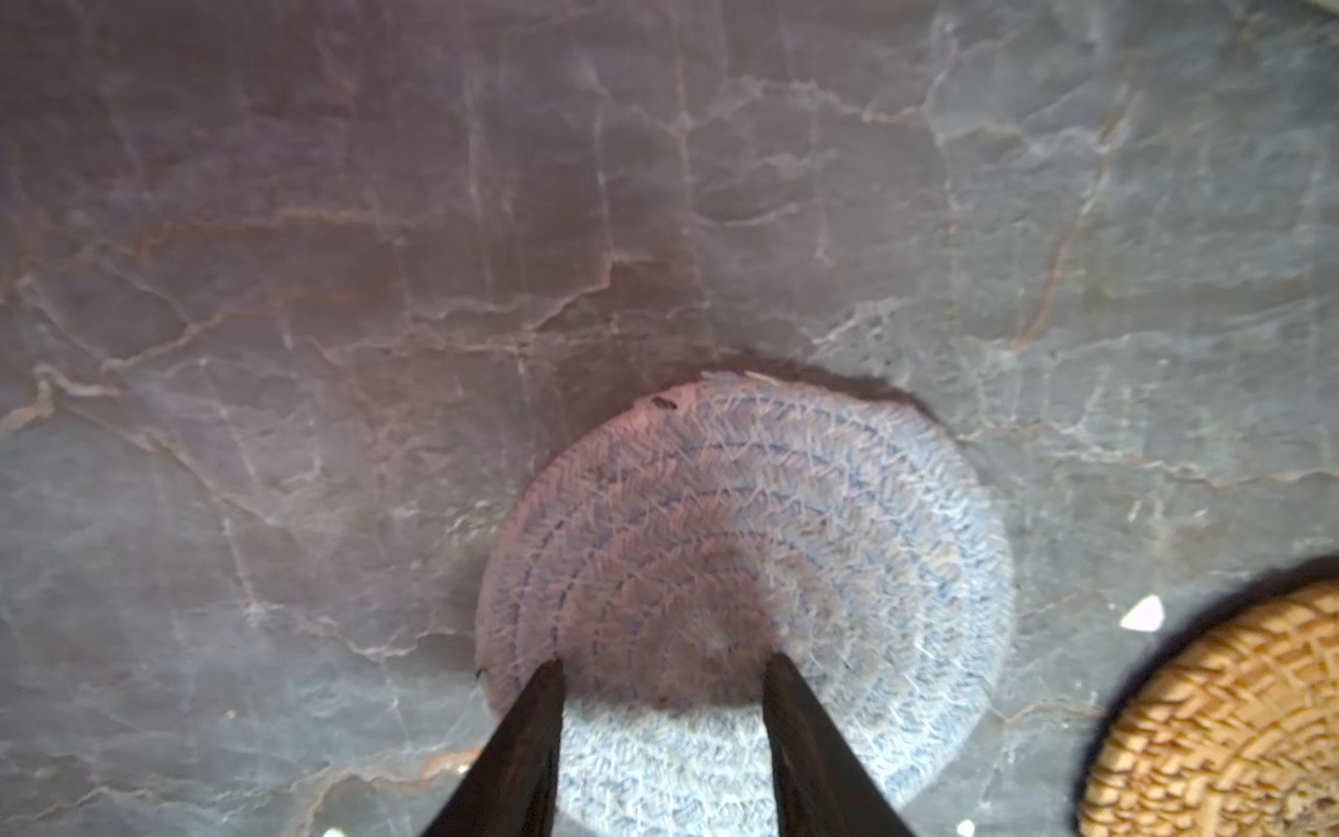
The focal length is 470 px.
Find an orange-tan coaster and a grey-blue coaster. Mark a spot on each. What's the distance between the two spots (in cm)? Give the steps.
Orange-tan coaster: at (1220, 751), depth ≈ 10.4 cm
Grey-blue coaster: at (764, 515), depth ≈ 9.0 cm
Difference across the image ≈ 11.5 cm
Depth difference = 10.4 − 9.0 = 1.4 cm
Total distance = √(difference across the image² + depth difference²) = √(11.5² + 1.4²) = 11.6 cm
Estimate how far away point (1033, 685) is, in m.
0.105
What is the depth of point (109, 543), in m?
0.094
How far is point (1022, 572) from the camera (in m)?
0.099
